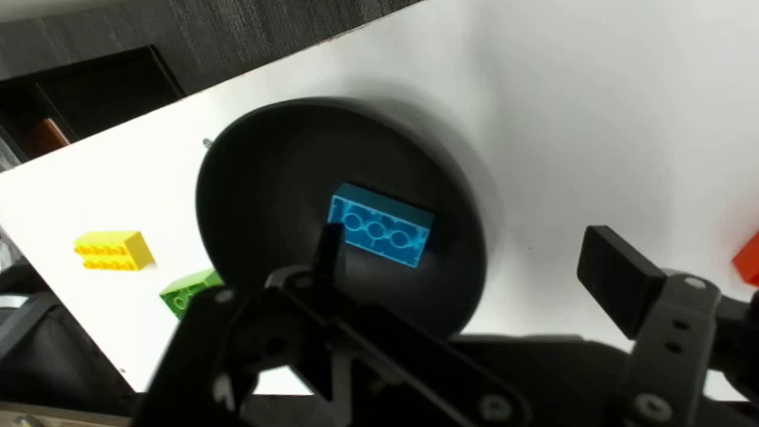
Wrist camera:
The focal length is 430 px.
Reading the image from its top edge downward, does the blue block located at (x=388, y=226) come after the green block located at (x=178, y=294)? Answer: no
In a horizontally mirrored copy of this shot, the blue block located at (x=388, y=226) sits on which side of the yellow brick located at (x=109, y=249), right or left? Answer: left
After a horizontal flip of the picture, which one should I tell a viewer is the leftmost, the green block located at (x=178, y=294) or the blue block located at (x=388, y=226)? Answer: the blue block
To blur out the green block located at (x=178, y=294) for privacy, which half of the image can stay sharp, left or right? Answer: right
